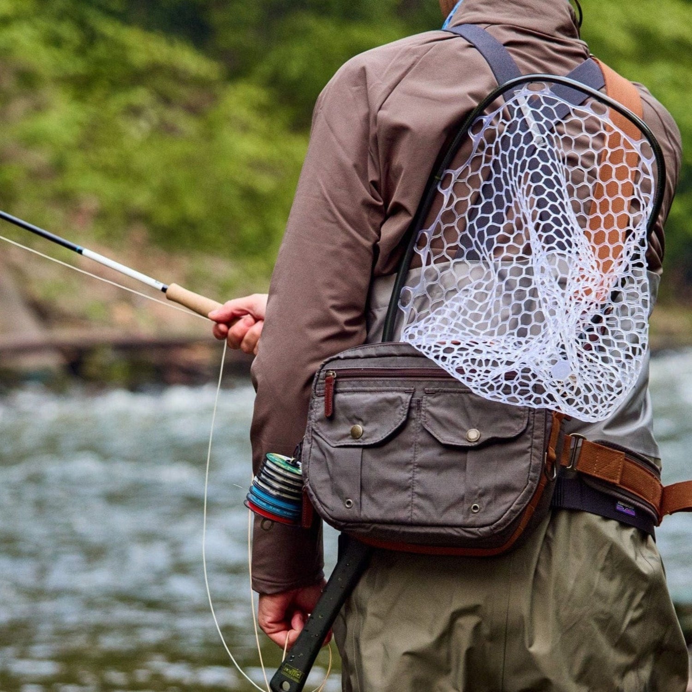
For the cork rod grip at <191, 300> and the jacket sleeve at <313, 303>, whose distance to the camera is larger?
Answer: cork rod grip
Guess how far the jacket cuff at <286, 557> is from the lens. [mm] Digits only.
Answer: 1953
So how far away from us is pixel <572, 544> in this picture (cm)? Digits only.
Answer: 180.9
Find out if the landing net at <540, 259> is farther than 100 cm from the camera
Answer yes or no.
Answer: Yes
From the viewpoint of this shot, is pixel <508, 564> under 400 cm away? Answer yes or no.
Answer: Yes
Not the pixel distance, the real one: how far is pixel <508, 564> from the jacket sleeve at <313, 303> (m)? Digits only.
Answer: 0.363
